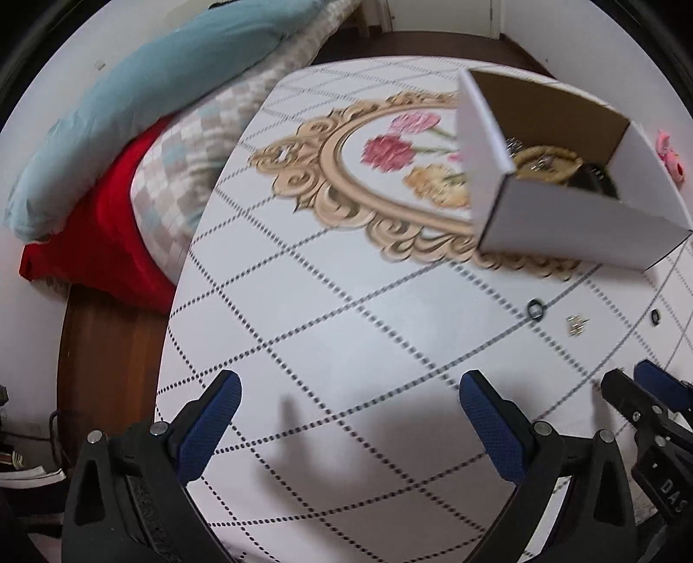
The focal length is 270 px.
Could you check which is nearer to the camera, the point at (x=303, y=124) or the point at (x=498, y=273)?

The point at (x=498, y=273)

What is the true 3D distance from the point at (x=204, y=491) to the point at (x=273, y=365)?

11.7 centimeters

How far is the point at (x=322, y=366) from me, looking through this camera?

14.9 centimeters

How far is the point at (x=273, y=365) from me, looking through this camera?

15.5 centimeters

Say the depth of the point at (x=508, y=385).

12.4 centimeters

Checking: how far is the point at (x=508, y=385) from the point at (x=270, y=192)?

22.1 centimeters

Along the viewing direction, how far away is the point at (x=270, y=192)?

20.4 centimeters

